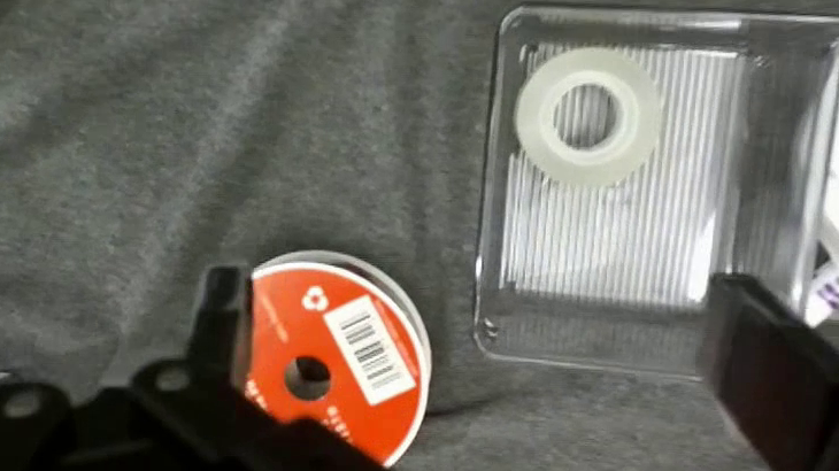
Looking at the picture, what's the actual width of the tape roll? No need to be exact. 6 cm
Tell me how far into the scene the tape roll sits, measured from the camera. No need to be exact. 35 cm
